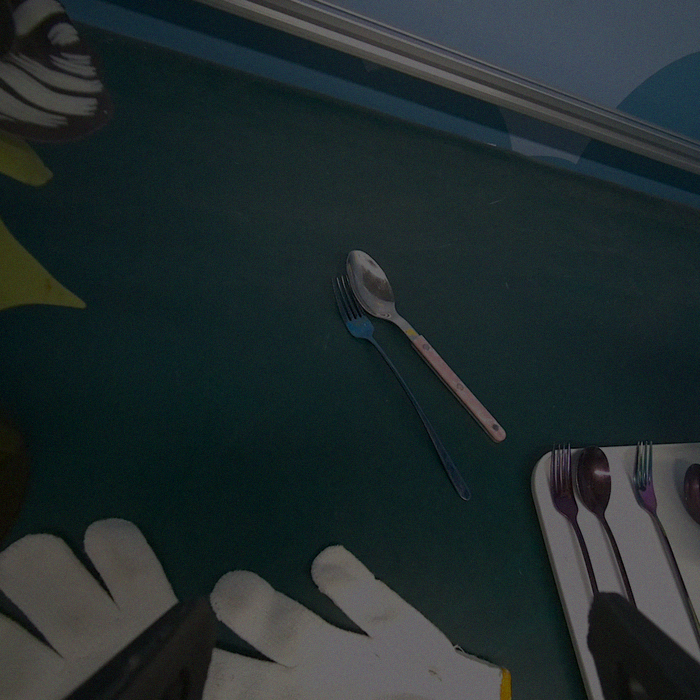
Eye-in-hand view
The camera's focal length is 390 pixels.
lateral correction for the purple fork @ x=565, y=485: right
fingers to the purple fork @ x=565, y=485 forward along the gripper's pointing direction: 19cm
